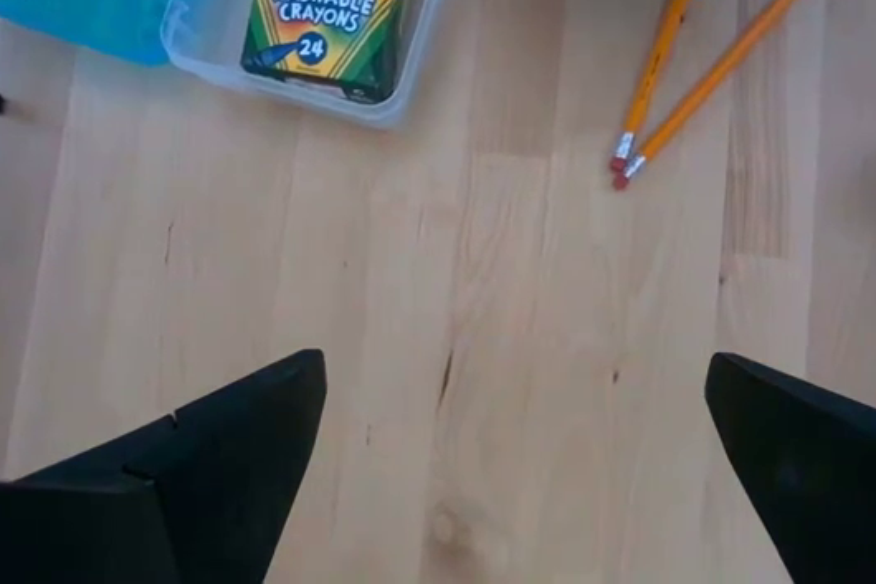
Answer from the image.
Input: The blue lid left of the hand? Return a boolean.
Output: true
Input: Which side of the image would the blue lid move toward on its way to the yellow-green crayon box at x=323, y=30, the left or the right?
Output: right
